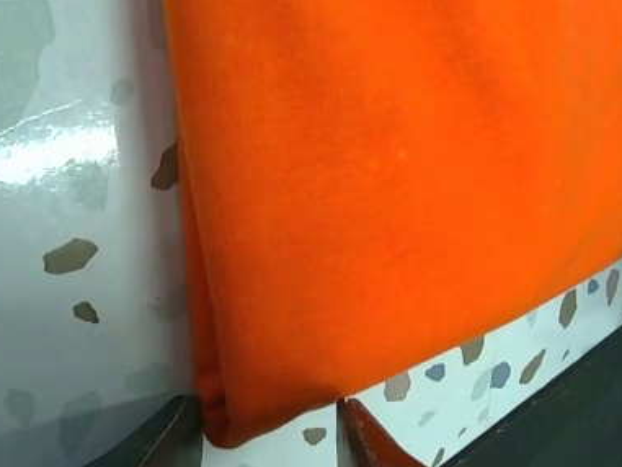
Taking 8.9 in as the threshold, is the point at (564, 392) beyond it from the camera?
yep
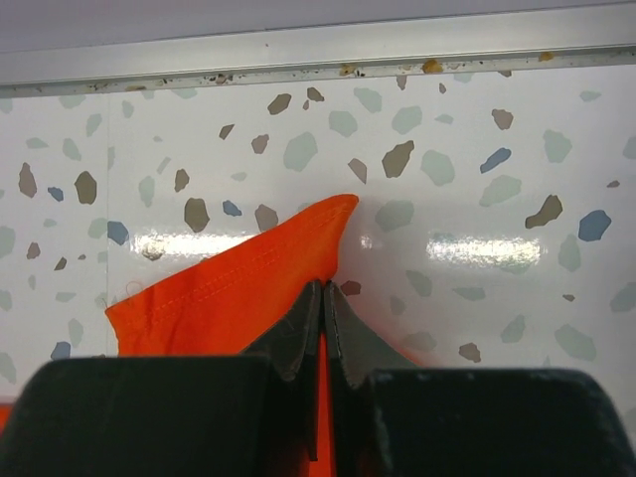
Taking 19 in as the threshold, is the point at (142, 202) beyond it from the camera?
nope
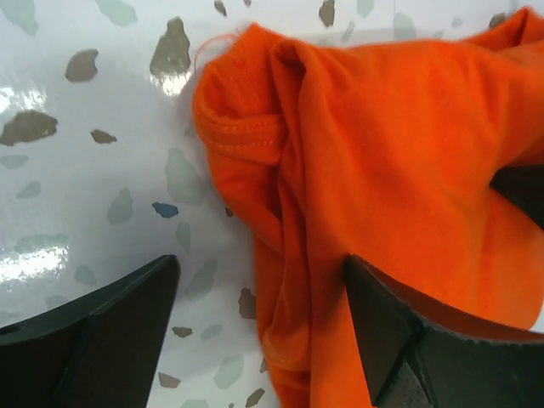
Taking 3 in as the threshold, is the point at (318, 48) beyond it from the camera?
yep
